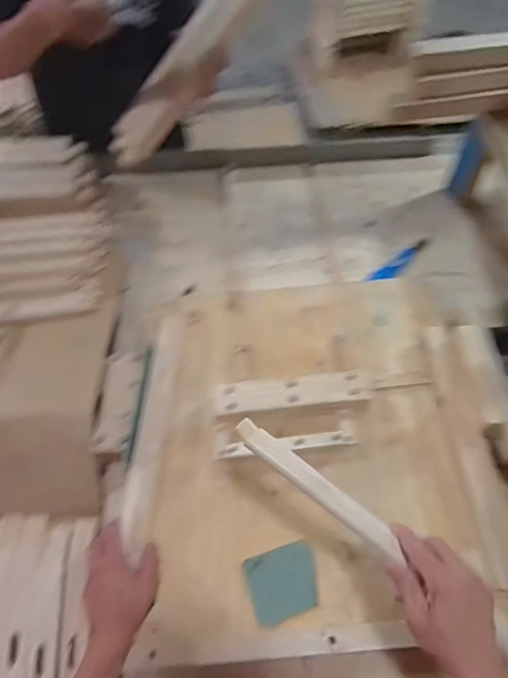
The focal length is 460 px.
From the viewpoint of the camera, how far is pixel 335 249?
1.010m

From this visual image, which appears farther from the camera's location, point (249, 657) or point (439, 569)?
point (249, 657)

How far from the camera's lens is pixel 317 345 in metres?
0.824

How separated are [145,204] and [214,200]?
0.150 meters

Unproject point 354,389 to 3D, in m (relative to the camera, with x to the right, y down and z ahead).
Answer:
(0.166, 0.085, 0.726)

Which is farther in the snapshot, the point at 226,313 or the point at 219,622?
the point at 226,313

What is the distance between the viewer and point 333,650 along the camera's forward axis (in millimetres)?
525

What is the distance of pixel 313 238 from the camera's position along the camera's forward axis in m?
1.033

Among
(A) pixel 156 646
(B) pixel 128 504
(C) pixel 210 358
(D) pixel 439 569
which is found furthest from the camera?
(C) pixel 210 358

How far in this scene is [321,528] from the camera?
0.643 meters

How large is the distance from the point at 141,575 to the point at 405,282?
2.280ft

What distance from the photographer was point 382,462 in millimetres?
692

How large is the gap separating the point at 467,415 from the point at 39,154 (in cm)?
96.6

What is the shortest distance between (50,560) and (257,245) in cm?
70.5

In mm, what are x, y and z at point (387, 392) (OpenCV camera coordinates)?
(229, 95, 756)

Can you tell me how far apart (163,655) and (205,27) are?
3.178ft

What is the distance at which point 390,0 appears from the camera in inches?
91.05

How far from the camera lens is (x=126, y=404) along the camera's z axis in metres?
0.719

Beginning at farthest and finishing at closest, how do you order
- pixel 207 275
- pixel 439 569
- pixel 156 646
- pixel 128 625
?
pixel 207 275 > pixel 156 646 > pixel 128 625 > pixel 439 569

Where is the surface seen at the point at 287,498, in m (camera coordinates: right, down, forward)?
(0.052, 0.244, 0.667)

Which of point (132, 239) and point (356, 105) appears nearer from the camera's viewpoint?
point (132, 239)

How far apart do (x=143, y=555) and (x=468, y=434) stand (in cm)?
50.8

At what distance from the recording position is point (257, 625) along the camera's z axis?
57.8 cm
